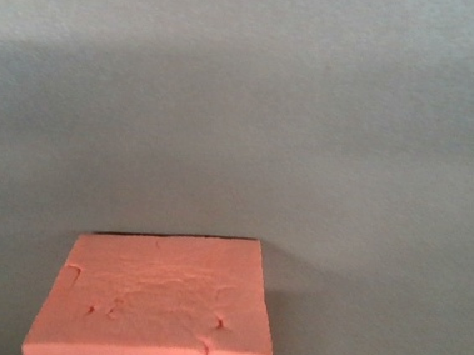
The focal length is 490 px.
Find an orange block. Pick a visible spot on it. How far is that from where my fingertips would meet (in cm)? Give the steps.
Where the fingertips would meet: at (158, 350), depth ≈ 16.4 cm
Orange block: at (150, 354), depth ≈ 11.7 cm
Ahead = object depth - fingertip depth = 11.7 - 16.4 = -4.7 cm
Right of the fingertips ≈ 0.1 cm
Down from the fingertips ≈ -1.6 cm
Distance = √(ahead² + right² + down²) = √((-4.7)² + 0.1² + (-1.6)²) = 5.0 cm
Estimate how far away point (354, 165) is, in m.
0.15
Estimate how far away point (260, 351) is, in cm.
11.5
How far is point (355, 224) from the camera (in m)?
0.16
